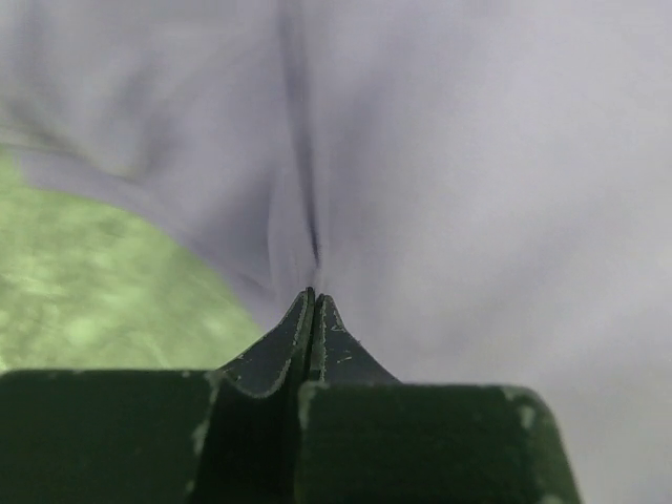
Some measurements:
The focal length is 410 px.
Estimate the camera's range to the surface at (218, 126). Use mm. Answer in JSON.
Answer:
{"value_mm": 159}
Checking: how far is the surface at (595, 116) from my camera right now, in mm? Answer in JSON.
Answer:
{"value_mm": 163}
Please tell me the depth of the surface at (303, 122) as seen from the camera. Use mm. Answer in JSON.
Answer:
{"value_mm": 158}
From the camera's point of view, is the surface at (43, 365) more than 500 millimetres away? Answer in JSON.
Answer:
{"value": false}
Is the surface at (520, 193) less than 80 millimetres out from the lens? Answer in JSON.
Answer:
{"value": false}
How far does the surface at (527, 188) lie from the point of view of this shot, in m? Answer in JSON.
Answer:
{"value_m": 0.170}
